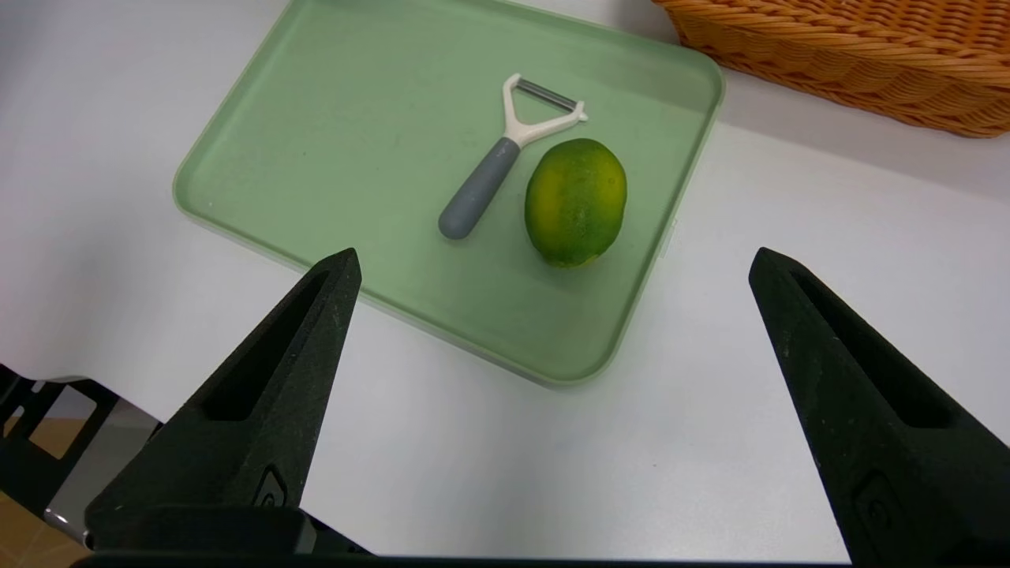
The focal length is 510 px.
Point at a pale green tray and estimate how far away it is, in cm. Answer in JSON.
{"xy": [352, 131], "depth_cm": 41.7}
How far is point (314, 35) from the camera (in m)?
0.454
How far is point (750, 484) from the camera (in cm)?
30.1
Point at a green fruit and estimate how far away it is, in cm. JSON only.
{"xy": [577, 192], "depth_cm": 30.2}
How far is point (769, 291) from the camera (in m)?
0.109
